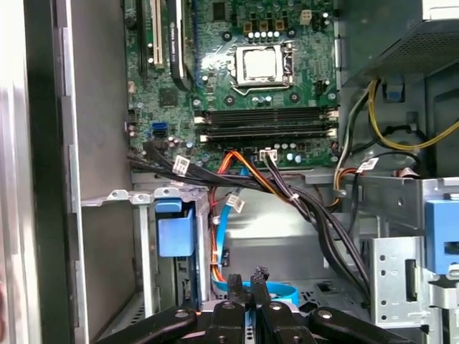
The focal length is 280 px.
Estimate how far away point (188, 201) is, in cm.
19.9
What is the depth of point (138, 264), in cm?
34.8
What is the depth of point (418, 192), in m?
0.189
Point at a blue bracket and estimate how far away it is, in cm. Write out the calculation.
Location: (442, 211)
Opposite edges: (441, 200), (441, 274)
Size in the image = 274 - 200 = 74 px
Physical size ≈ 4.6 cm
Distance = focal length * physical size / size in the image = 280 * 4.6 / 74 = 17.4 cm
